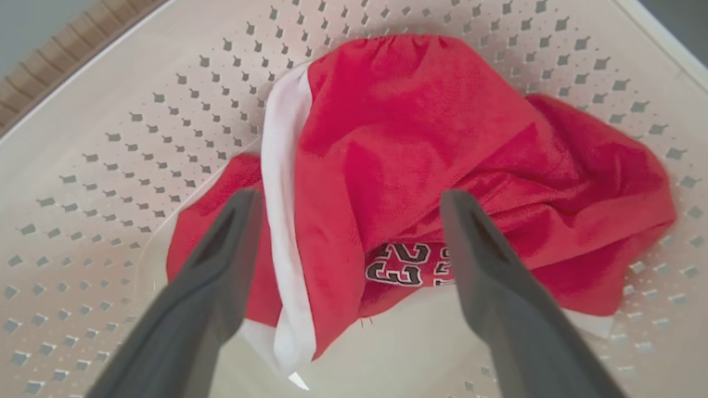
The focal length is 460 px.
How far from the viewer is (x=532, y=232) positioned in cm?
21.4

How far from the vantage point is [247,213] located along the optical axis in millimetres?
98

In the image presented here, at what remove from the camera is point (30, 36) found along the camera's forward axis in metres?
0.305

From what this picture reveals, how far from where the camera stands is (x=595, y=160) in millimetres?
225

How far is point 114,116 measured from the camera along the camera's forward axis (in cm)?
17.7

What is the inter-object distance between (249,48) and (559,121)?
6.38 inches

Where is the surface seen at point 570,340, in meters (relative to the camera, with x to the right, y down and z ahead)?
(0.033, 0.021, 0.071)

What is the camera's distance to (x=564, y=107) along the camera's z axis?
0.754 feet

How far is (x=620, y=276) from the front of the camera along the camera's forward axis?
212mm

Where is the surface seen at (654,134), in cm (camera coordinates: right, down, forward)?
(13.4, -2.9, 19.7)

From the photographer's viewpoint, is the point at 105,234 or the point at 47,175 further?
the point at 105,234

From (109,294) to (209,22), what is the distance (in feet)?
0.519

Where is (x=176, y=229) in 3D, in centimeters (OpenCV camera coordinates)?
(-10.5, 1.8, 27.5)

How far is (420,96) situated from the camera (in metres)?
0.222

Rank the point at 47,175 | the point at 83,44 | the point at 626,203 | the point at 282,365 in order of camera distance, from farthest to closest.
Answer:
the point at 282,365
the point at 626,203
the point at 47,175
the point at 83,44

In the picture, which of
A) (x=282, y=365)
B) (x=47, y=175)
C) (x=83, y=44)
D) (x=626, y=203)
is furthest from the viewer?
(x=282, y=365)

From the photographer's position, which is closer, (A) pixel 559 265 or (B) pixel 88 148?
(B) pixel 88 148

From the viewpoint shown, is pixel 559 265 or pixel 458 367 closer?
pixel 559 265

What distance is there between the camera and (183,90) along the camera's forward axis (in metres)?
0.196

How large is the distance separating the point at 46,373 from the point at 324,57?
192 mm

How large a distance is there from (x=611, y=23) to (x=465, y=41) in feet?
0.263

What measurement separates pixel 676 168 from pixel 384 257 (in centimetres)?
14.5

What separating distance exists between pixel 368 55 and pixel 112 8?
0.134 m
